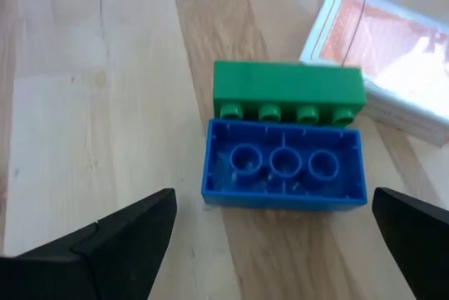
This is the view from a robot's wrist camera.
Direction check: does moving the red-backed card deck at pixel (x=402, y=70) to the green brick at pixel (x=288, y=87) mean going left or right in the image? left
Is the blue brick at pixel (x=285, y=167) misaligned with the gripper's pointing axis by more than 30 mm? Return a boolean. false
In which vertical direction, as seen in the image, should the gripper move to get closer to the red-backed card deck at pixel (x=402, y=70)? up
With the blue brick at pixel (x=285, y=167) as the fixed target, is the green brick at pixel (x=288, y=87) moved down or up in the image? down
